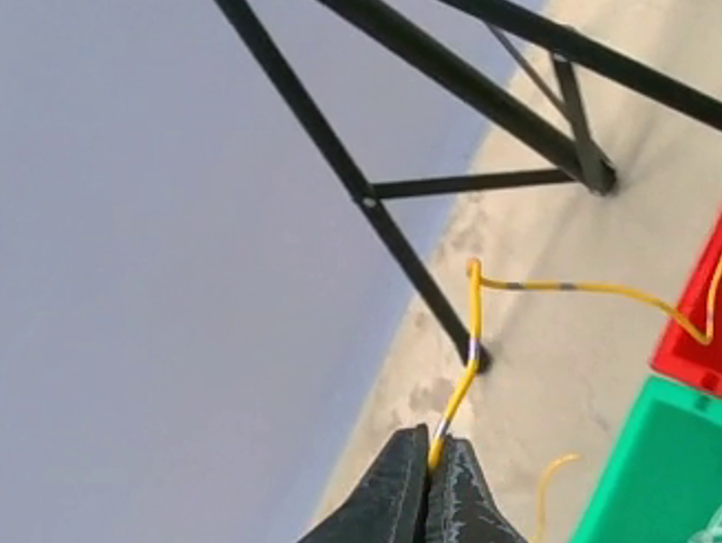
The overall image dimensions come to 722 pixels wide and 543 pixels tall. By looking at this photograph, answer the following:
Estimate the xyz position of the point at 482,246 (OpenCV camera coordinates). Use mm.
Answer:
(90, -19, 631)

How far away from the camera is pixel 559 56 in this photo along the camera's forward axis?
1.297ft

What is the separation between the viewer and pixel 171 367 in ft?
2.12

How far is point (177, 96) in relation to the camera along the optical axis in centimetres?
61.5

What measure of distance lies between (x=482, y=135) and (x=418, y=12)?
0.351 ft

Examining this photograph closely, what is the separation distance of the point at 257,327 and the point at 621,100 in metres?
0.32

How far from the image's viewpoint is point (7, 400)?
60.4 centimetres

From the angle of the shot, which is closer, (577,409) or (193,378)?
(577,409)

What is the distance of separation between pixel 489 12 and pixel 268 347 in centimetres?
36.0

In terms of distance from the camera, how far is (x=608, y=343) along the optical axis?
0.49 meters

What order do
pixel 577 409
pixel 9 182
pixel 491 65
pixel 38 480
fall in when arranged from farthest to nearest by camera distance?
pixel 491 65 > pixel 38 480 > pixel 9 182 > pixel 577 409

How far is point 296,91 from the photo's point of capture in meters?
0.44

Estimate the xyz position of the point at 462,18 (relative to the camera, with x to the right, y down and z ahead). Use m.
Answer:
(0.082, -0.202, 0.693)

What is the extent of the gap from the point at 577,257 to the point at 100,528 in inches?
15.54

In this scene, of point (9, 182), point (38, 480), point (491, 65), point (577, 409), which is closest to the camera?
point (577, 409)

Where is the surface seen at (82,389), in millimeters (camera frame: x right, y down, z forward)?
(-191, 83, 623)

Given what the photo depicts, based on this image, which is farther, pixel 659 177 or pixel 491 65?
pixel 491 65

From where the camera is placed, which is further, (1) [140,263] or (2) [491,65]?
(2) [491,65]

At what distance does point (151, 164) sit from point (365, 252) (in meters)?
0.18

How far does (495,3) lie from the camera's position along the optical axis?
38.8cm

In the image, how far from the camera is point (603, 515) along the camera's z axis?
359 mm

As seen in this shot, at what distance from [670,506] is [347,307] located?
1.195 feet

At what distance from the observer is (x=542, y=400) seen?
0.52 metres
